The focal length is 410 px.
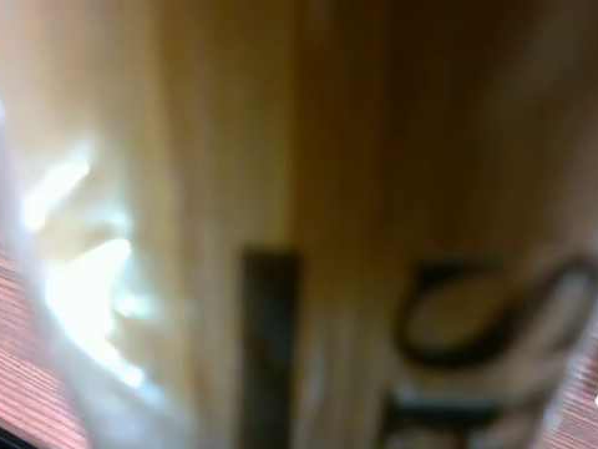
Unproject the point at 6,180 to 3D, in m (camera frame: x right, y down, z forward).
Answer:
(-0.178, -0.027, 0.236)

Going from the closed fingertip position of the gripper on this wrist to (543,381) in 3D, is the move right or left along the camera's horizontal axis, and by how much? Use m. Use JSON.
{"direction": "right", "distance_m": 0.132}

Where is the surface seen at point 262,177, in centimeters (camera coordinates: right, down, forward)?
(-1.8, -2.3, 20.0)

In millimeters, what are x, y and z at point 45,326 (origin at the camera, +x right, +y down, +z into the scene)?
(-175, 70, 269)

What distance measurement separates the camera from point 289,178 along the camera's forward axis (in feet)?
0.652

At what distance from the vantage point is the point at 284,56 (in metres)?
0.182

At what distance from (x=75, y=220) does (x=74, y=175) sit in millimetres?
27

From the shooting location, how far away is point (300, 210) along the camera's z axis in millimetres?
202

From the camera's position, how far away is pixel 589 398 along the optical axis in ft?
0.690

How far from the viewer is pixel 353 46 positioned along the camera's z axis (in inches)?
7.00

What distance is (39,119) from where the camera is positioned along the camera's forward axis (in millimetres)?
214

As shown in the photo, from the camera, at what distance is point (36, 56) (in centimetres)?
20.0

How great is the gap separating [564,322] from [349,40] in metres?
0.172

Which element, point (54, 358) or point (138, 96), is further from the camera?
point (54, 358)

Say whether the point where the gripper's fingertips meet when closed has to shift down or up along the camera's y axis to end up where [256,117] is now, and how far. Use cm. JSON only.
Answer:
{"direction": "up", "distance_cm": 8.5}

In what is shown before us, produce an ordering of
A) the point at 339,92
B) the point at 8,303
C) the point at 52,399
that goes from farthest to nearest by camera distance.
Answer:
the point at 52,399
the point at 8,303
the point at 339,92

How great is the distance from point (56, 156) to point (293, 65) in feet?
0.467

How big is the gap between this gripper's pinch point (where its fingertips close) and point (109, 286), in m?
0.176

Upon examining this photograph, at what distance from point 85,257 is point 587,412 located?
0.943 ft

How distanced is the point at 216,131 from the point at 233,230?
0.050 m

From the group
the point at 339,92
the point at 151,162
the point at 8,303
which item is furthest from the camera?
the point at 8,303

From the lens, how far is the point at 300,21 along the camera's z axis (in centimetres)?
17.6

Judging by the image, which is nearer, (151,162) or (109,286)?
(151,162)

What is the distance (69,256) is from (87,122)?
84 millimetres

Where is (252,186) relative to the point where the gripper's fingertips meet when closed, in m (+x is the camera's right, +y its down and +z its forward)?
(-0.019, -0.054, 0.108)

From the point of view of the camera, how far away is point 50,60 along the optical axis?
20.0cm
